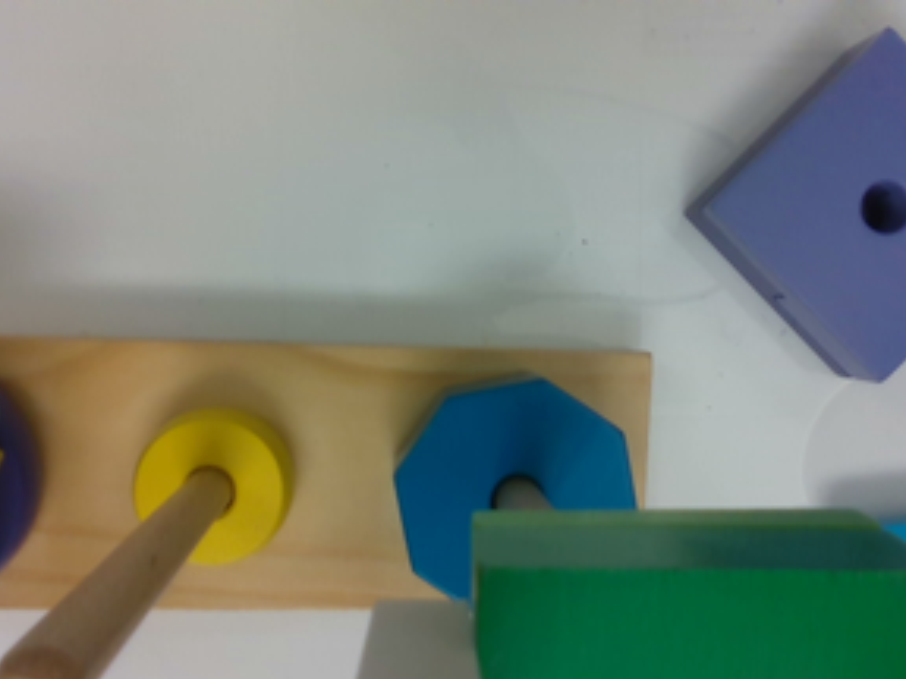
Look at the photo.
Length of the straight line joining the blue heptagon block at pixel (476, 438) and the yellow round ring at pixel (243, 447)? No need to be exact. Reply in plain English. Straight-line distance, the blue heptagon block at pixel (476, 438) to the yellow round ring at pixel (243, 447): 7cm.
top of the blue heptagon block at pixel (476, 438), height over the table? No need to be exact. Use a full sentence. The top of the blue heptagon block at pixel (476, 438) is 5cm above the table.
